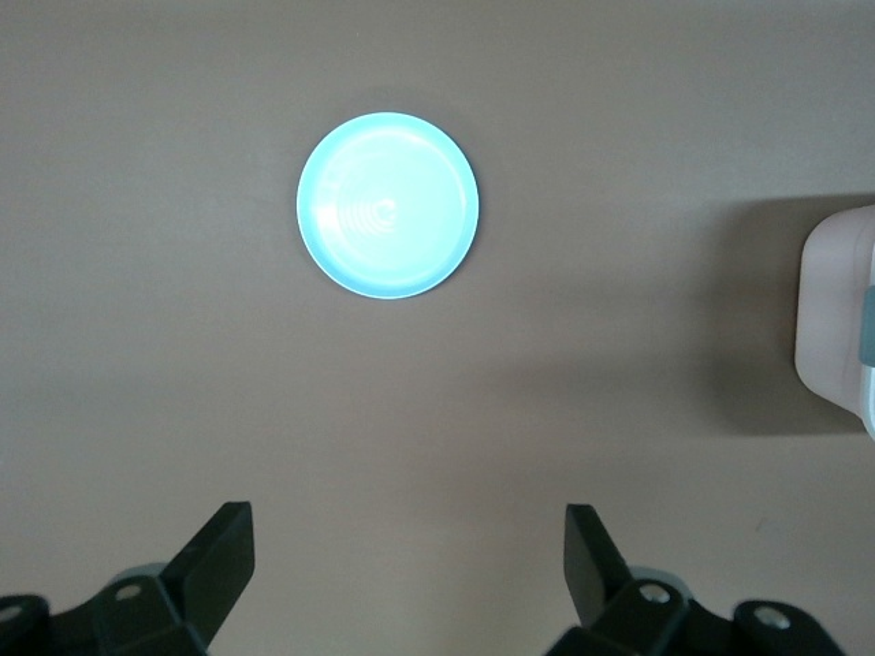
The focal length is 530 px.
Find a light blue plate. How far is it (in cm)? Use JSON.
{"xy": [387, 190], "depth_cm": 54.9}
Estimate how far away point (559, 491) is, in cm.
60.1
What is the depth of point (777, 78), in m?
0.53
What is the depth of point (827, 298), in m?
0.49
